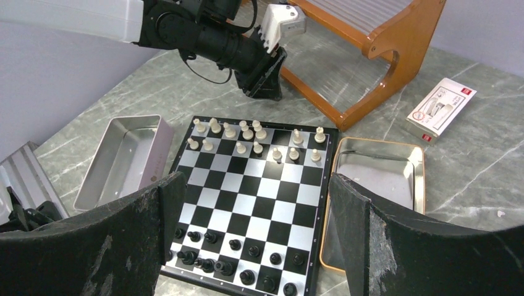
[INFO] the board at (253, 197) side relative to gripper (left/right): left
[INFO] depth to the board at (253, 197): 42.3 centimetres
